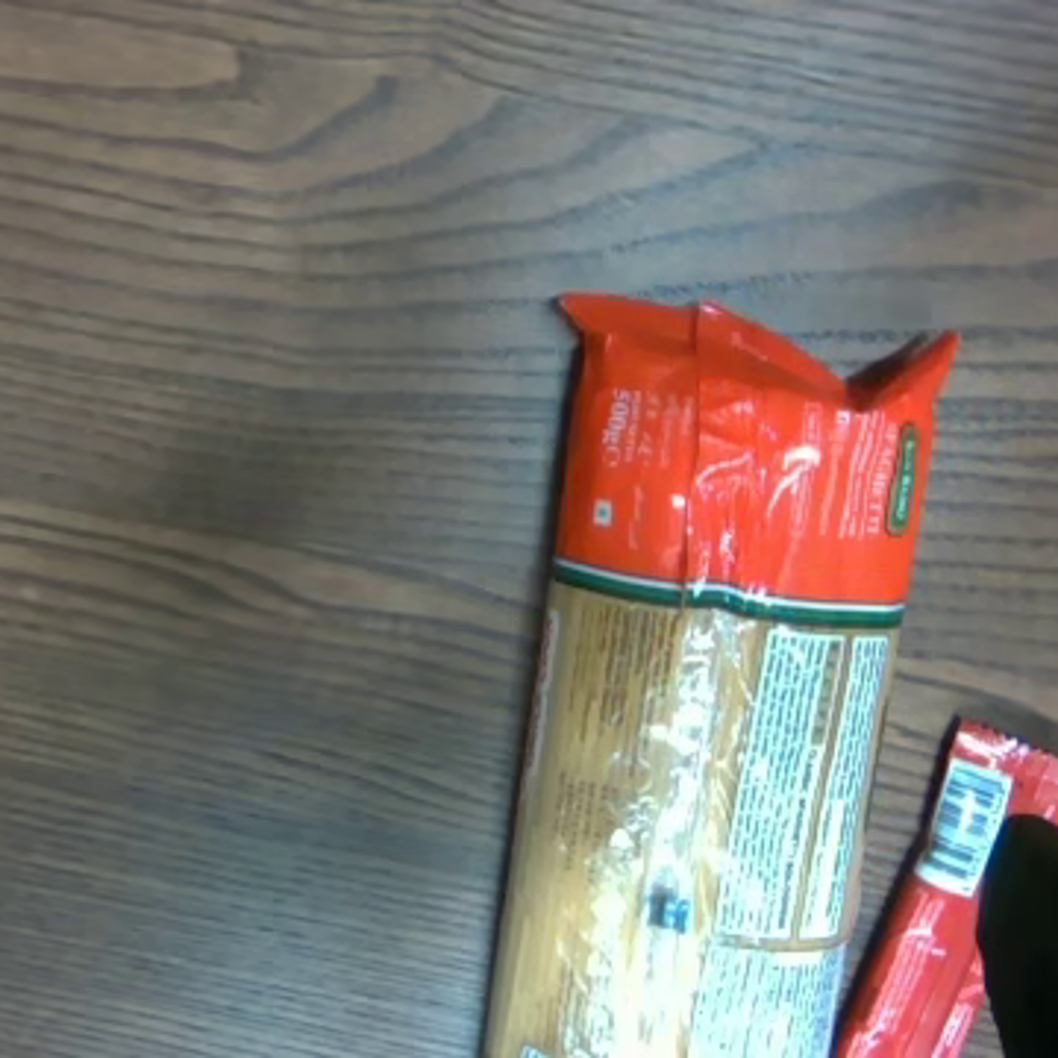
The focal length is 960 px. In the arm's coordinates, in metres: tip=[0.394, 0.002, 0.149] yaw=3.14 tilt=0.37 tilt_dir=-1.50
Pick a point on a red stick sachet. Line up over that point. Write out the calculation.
Red stick sachet: at (915, 1000)
Going straight down, the gripper lands at: (478, 610)
Error right in the image ≈ 0.115 m
Error up in the image ≈ -0.101 m
Image right, in the arm's axes = (cos(yaw), sin(yaw)) = (cos(3.14), sin(3.14)) = (-1.000, 0.002)
Image up, in the arm's axes = (-sin(yaw), cos(yaw)) = (-0.002, -1.000)
Move = error right × image right + error up × image up = 0.115 × (-1.000, 0.002) + (-0.101) × (-0.002, -1.000) = (-0.115, 0.101) m
Goal = tip + move = (0.394, 0.002) + (-0.115, 0.101) = (0.279, 0.103) m
Length of the move = √((-0.115)² + 0.101²) = 0.153 m
Lined up before the move (within 0.02 m)? 0.153 ≥ 0.02, so no
